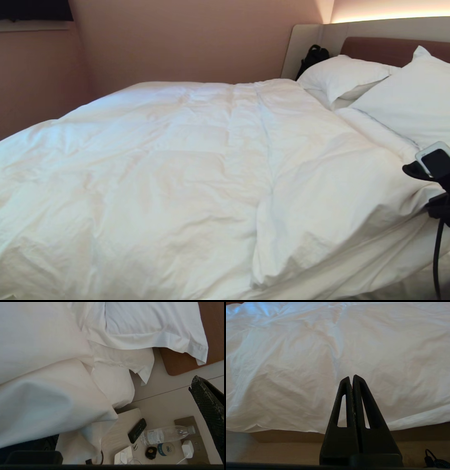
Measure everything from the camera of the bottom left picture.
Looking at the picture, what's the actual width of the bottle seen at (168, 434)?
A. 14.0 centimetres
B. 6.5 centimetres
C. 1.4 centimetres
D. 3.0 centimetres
B.
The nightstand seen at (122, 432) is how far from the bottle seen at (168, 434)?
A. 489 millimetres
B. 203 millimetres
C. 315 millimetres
B.
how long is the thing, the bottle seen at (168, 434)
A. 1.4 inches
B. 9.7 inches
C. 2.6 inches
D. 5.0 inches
B.
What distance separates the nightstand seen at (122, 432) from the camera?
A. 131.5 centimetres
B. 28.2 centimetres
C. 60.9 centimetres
C.
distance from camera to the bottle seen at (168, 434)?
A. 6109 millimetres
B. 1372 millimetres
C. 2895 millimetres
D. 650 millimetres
D.
